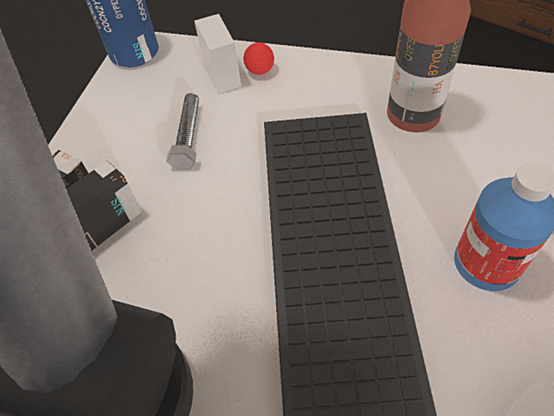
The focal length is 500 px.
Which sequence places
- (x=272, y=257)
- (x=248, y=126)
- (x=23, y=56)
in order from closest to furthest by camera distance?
(x=272, y=257)
(x=248, y=126)
(x=23, y=56)

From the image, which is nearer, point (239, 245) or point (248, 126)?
point (239, 245)

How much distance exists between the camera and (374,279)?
0.50 m

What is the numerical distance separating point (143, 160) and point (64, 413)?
0.36m

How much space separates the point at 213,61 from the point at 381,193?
0.903ft

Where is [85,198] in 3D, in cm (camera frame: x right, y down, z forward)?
(-19.5, -1.0, 51.1)

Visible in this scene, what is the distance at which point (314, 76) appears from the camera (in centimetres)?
69.6

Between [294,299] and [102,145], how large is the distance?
13.19 inches

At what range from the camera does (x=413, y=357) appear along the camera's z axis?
0.45m

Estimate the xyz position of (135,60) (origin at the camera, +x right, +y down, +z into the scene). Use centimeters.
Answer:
(-20.2, -21.0, 71.7)

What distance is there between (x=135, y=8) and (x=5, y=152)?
0.52 m

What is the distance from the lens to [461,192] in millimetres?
570

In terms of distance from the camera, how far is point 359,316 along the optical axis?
47.5cm

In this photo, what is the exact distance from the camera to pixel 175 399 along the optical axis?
42.5 centimetres

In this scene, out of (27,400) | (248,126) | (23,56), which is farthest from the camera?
(23,56)

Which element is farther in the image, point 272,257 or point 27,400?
point 272,257

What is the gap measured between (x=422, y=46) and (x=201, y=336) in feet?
1.22

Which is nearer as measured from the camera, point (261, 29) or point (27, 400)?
point (27, 400)

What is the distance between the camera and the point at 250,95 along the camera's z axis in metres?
0.68

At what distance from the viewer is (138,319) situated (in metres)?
0.35

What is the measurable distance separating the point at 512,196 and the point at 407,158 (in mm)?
198

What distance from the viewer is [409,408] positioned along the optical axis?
1.397ft

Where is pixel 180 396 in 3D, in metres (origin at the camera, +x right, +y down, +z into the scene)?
(-0.082, 0.160, 0.426)
